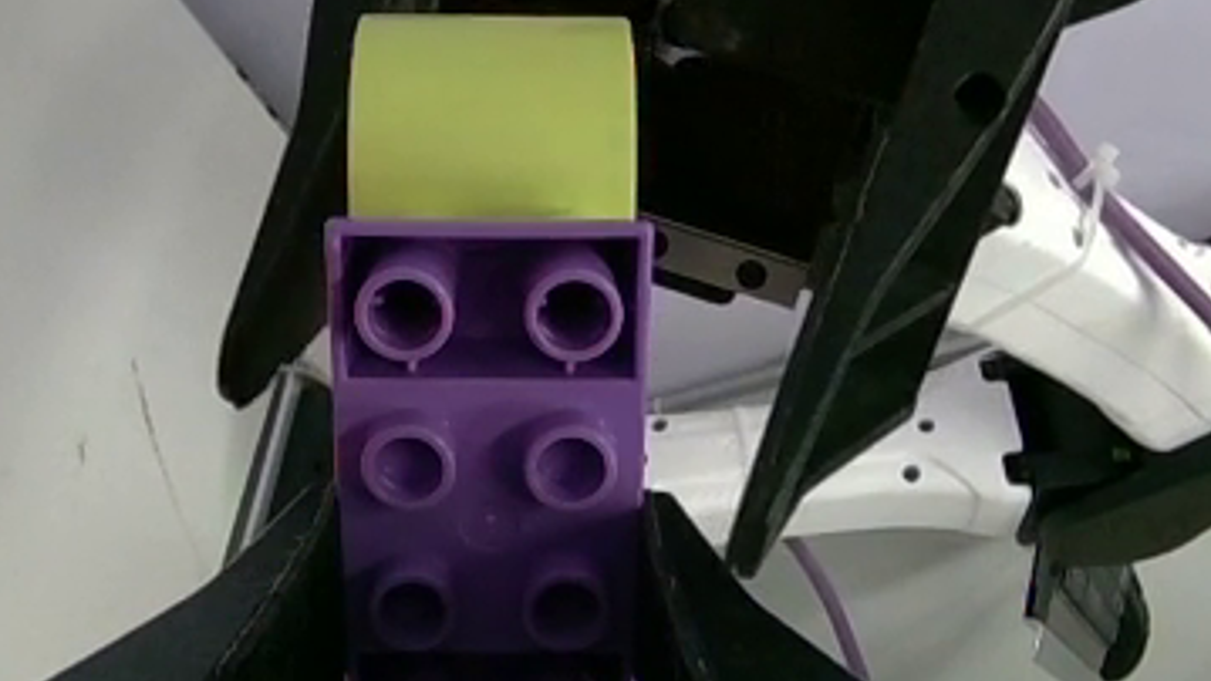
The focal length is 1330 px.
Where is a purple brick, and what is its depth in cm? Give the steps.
Position in the image: (487, 342)
Edge pixels: (342, 496), (639, 500)
Apparent span = sqrt((639 - 342)^2 + (500 - 496)^2) = 297 px
Real span ≈ 3.0 cm
Distance = focal length * real span / apparent span = 1330 * 3.0 / 297 = 13.4 cm
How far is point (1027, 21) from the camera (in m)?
0.19
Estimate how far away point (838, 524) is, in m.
0.55
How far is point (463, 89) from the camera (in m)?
0.14
